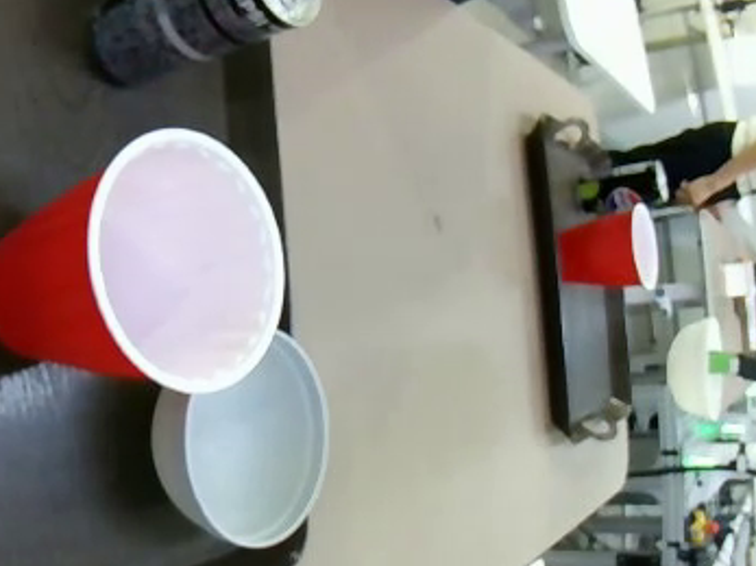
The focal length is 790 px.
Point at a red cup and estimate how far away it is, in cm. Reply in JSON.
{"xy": [133, 286], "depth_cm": 34.9}
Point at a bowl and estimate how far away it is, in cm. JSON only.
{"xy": [242, 440], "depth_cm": 44.6}
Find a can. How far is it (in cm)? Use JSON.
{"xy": [205, 3], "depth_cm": 36.2}
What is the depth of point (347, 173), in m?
0.59
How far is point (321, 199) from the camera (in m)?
0.57
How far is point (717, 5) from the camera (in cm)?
367.1
